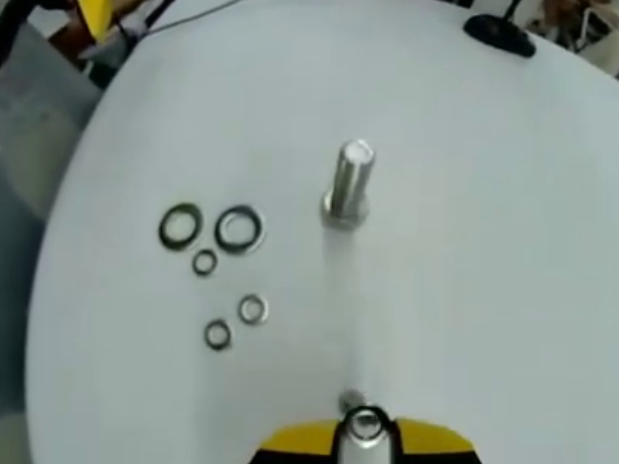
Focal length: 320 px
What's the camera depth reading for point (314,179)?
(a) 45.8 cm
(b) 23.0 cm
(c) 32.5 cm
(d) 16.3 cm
b
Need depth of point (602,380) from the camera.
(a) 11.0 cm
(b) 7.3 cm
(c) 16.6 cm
c
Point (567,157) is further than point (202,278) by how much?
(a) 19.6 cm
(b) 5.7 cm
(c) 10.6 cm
b
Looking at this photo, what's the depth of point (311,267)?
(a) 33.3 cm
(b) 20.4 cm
b
